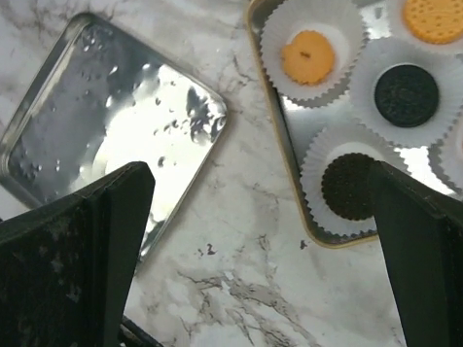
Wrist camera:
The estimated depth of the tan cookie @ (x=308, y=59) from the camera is 30 cm.
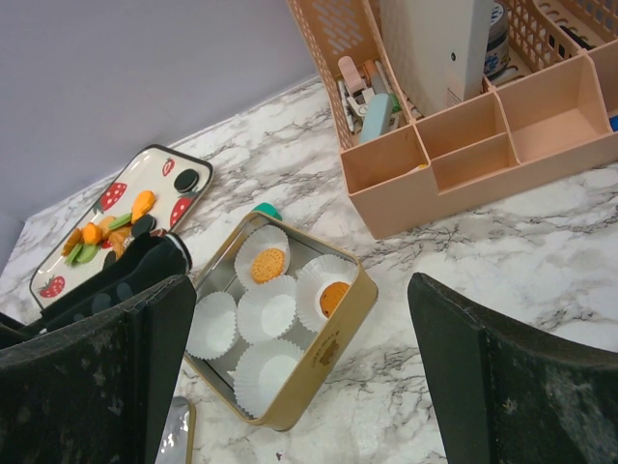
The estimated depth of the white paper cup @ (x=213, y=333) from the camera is 46 cm.
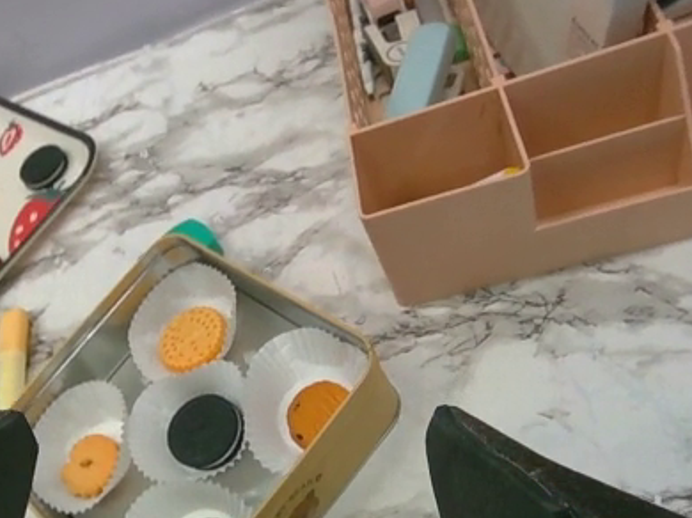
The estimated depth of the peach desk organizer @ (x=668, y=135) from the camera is 35 cm.
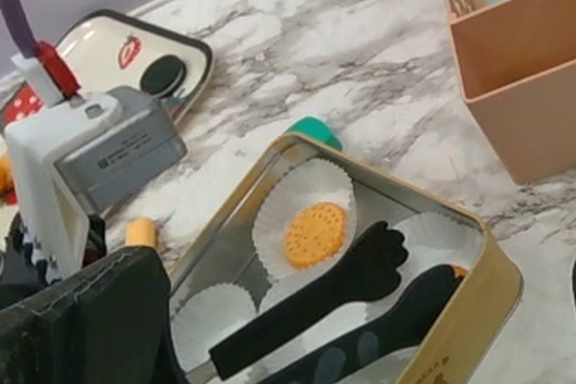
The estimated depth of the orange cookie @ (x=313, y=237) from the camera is 47 cm.
